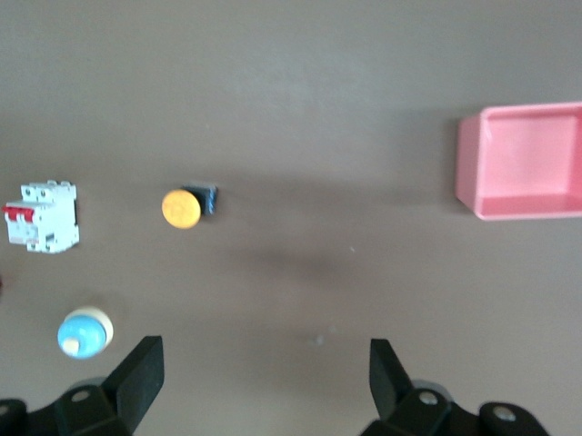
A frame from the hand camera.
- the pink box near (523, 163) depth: 40.5 cm
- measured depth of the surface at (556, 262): 43.4 cm
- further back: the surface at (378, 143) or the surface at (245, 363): The surface at (245, 363)
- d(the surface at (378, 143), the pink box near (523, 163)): 16.9 cm
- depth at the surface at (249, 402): 49.9 cm
